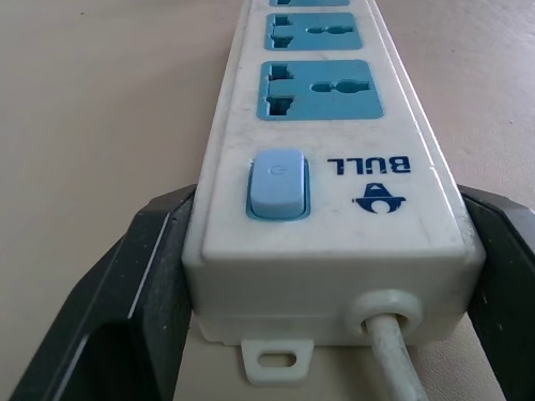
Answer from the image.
Any idea how wide the switch at (x=278, y=183) is (cm)? A rough figure will do.
1 cm
